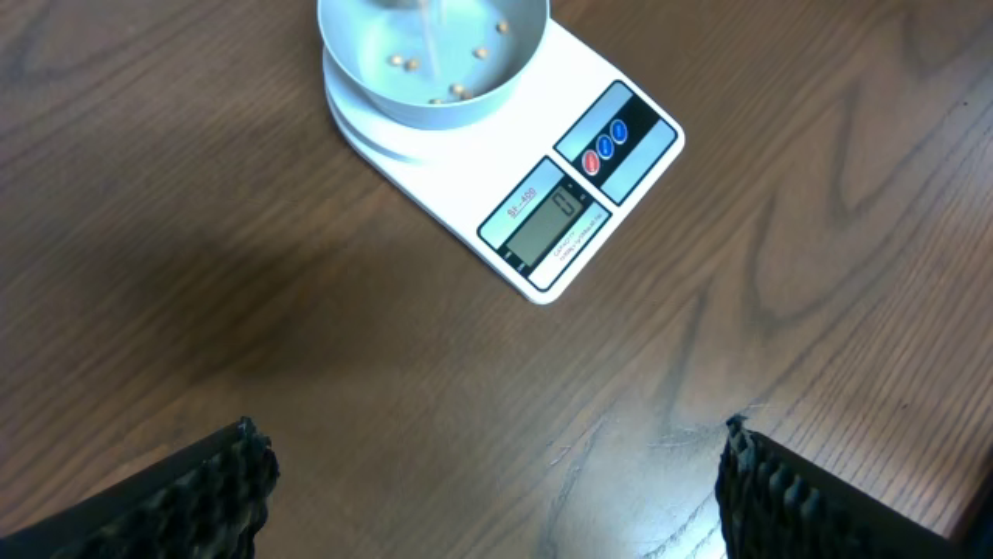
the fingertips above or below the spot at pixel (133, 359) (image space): below
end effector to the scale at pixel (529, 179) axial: 23.3cm
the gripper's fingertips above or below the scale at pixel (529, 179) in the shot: below
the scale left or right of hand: right
